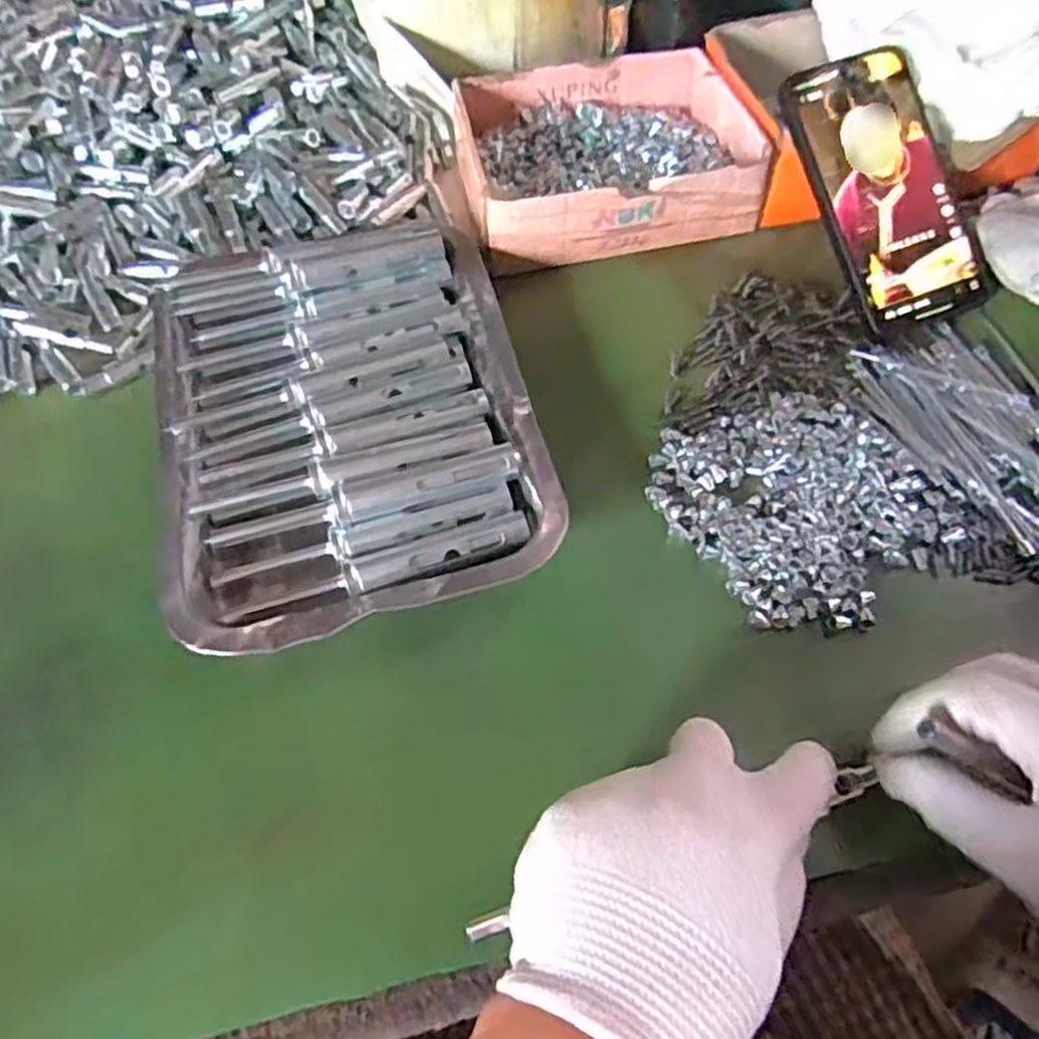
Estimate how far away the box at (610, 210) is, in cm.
48.6
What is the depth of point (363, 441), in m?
0.365
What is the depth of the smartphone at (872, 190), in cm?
42.8
